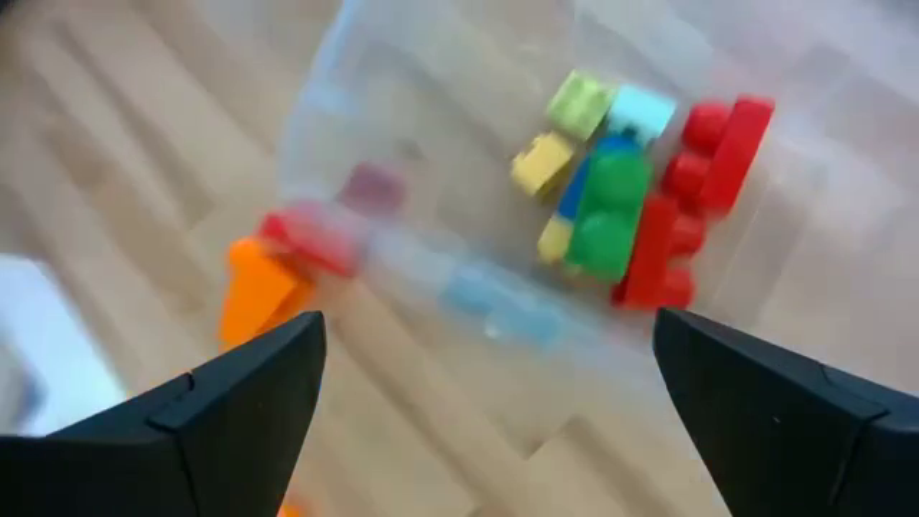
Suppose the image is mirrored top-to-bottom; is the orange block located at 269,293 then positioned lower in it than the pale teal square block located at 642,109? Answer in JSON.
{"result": "no"}

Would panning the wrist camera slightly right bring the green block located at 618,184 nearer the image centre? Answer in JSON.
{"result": "yes"}

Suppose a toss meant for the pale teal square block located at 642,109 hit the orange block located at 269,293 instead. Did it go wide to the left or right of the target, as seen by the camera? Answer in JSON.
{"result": "left"}

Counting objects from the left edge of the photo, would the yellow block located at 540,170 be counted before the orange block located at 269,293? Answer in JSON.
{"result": "no"}

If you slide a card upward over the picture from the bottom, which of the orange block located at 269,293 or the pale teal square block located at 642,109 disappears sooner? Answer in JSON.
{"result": "the orange block"}

